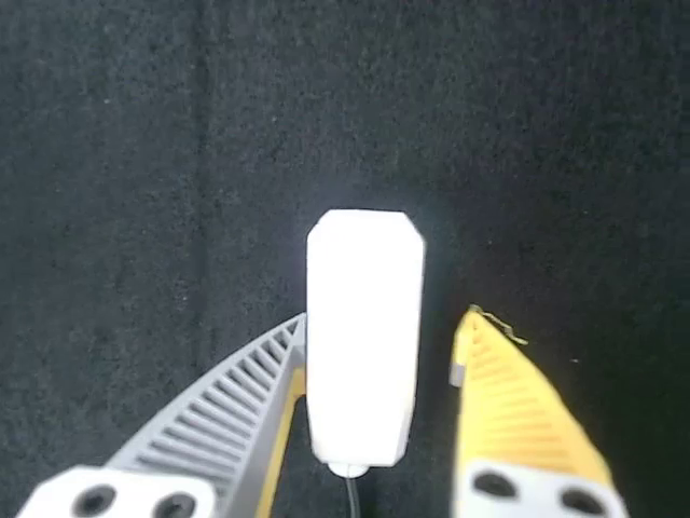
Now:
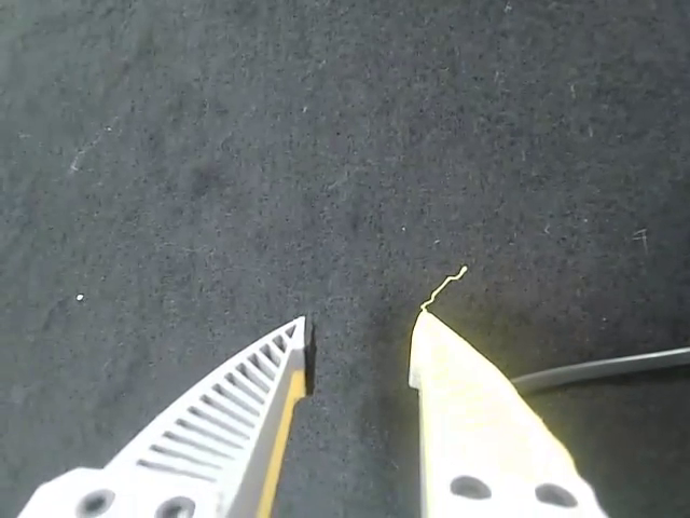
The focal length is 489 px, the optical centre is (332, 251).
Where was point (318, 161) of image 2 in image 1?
out of view
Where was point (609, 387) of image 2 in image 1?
out of view
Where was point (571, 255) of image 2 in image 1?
out of view
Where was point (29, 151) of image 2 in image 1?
out of view
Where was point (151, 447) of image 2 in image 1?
on the gripper
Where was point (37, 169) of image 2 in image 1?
out of view
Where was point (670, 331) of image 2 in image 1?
out of view
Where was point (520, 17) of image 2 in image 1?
out of view
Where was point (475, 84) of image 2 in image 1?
out of view
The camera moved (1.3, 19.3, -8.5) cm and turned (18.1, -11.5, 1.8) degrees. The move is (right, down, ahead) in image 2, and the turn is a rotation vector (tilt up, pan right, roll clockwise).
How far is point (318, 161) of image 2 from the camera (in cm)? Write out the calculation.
Same point in image 1: out of view, so can't triangulate
Depth ≈ 16.2 cm
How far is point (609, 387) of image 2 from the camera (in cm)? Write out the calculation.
Same point in image 1: out of view, so can't triangulate
Depth ≈ 12.9 cm
